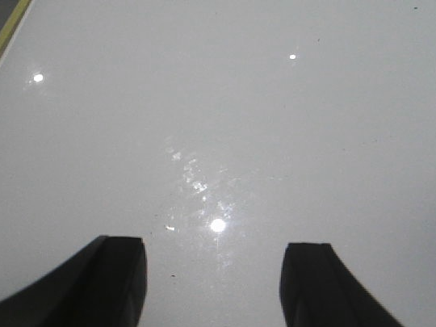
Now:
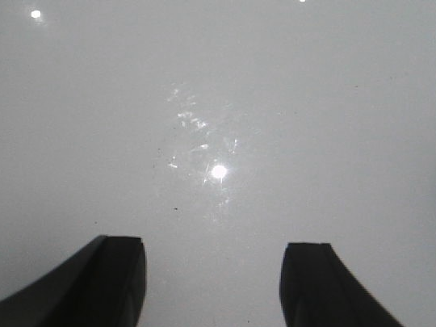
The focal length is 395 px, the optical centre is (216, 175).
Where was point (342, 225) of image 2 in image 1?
hidden
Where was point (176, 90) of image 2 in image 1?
[172, 158]
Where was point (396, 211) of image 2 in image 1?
[391, 272]
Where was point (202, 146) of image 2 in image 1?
[198, 211]
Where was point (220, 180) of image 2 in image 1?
[217, 245]
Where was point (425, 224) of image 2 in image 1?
[420, 284]
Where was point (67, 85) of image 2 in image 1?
[68, 156]
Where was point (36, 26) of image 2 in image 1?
[40, 100]
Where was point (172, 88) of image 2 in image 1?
[168, 155]
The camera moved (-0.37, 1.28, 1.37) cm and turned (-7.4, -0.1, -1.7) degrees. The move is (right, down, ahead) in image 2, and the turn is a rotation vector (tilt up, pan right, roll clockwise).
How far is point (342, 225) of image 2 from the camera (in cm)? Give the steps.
Same point in image 1: hidden, so can't triangulate
Depth by eye ≈ 34.6 cm
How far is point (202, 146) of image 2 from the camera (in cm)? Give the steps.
Same point in image 1: (198, 211)
Lens distortion: small
Corrected for the turn = (198, 211) rotated by (7.4, 0.1, 1.7) degrees = (198, 159)
Shift in y = 159 − 146 = 13 px
Pixels from centre = 159 − 175 = -16 px
Depth = (focal length × move down − pixels from centre × move ahead) / shift = (395 × 1.28 − (-16) × 1.37) / 13 = (505.6 − (-21.92)) / 13 = 527.52 / 13 = 40.6 cm
